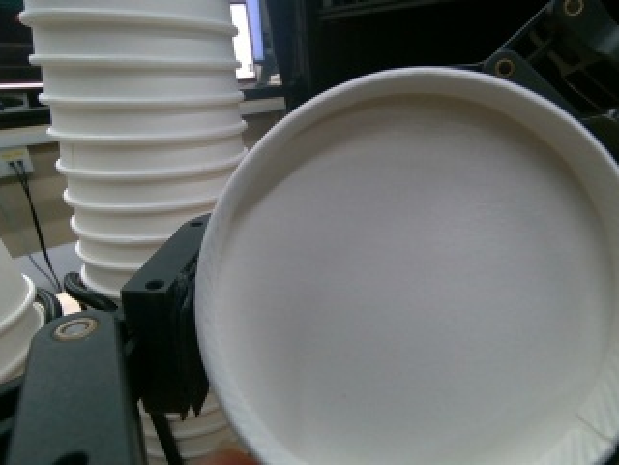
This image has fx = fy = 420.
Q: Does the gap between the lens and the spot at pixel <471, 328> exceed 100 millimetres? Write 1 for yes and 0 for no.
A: 0
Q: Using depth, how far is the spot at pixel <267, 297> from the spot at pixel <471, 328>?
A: 41 millimetres
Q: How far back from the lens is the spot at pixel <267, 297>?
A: 85 millimetres
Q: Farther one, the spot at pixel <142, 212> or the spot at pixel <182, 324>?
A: the spot at pixel <142, 212>
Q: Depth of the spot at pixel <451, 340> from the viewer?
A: 81 millimetres
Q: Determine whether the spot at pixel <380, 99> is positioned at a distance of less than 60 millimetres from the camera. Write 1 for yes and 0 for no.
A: 0
